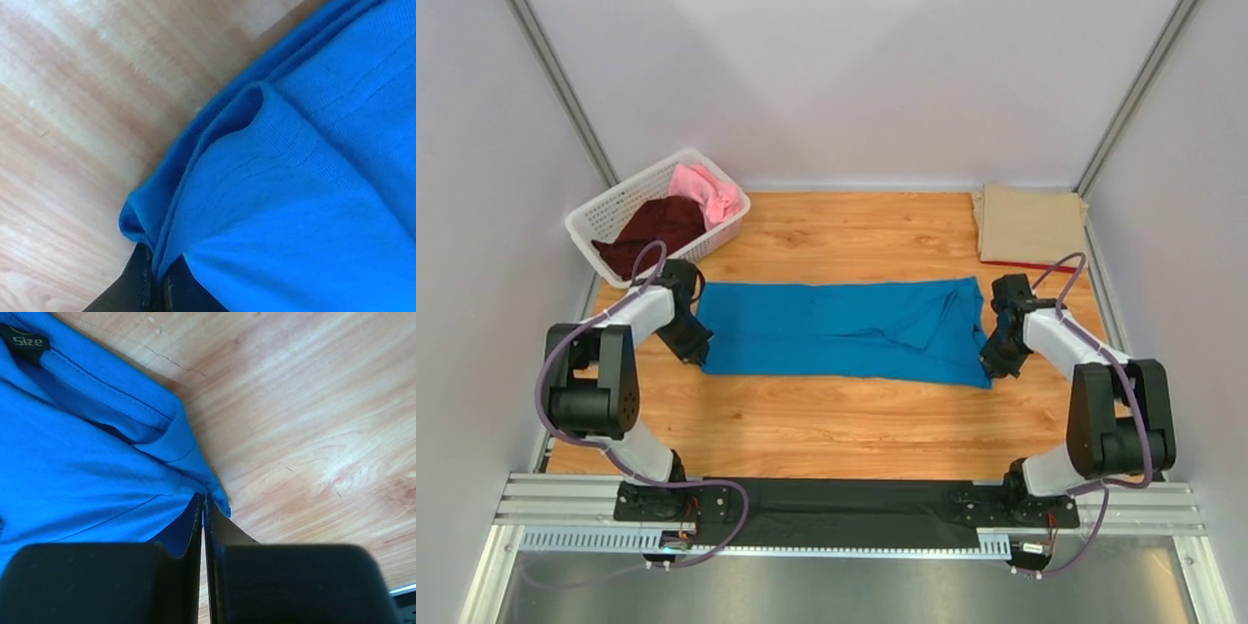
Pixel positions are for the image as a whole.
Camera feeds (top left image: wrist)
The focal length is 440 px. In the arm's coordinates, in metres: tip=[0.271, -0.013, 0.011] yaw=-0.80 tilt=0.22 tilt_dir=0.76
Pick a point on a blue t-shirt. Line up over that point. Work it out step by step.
Blue t-shirt: at (355, 182)
Going straight down, the gripper lands at: (157, 251)
Error right in the image ≈ 0.058 m
Error up in the image ≈ 0.033 m
Image right, in the arm's axes = (cos(yaw), sin(yaw)) = (cos(-0.80), sin(-0.80)) = (0.697, -0.717)
Image up, in the arm's axes = (-sin(yaw), cos(yaw)) = (0.717, 0.697)
Move = error right * image right + error up * image up = 0.058 * (0.697, -0.717) + 0.033 * (0.717, 0.697) = (0.064, -0.019) m
Target = tip + move = (0.271, -0.013) + (0.064, -0.019) = (0.335, -0.032) m
Length of the move = sqrt(0.064^2 + (-0.019)^2) = 0.067 m
Lined up already (within 0.02 m)? 0.067 >= 0.02, so no
